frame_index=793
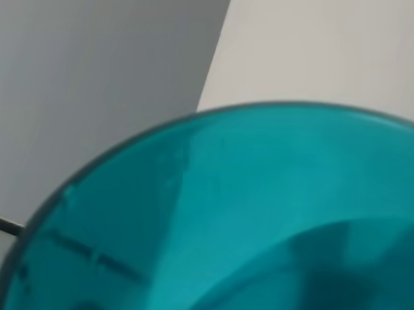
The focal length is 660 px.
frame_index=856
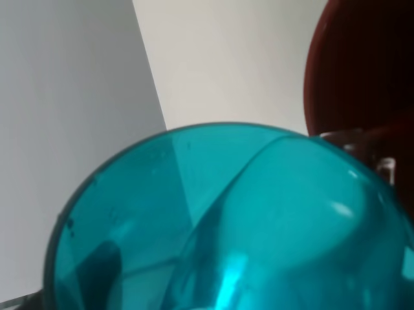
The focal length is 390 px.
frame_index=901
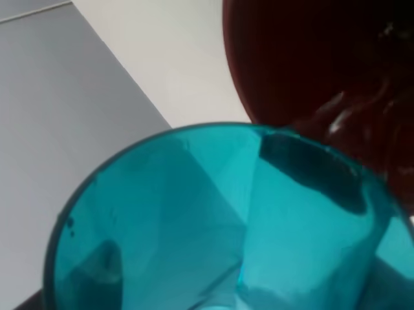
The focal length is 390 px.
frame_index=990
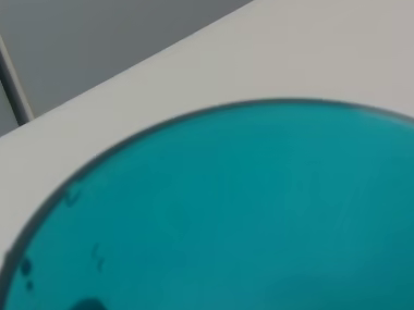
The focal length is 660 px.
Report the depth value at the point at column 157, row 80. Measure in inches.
About 10.4 inches.

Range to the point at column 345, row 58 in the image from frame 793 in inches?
About 12.0 inches.

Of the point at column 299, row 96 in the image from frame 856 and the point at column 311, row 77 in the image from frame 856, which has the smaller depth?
The point at column 311, row 77 in the image from frame 856.

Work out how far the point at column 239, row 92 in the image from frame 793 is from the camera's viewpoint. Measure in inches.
About 13.3 inches.

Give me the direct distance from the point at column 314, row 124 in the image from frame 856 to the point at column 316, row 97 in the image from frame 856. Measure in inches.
About 0.4 inches.

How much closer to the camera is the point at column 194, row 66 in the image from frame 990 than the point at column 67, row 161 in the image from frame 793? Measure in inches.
6.6 inches.

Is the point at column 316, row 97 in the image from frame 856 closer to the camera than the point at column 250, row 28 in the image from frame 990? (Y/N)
Y.

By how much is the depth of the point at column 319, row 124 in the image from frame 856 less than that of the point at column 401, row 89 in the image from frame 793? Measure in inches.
5.8 inches.

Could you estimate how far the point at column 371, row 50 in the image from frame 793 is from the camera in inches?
About 11.7 inches.

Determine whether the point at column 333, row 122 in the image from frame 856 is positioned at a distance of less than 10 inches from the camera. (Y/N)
Y.

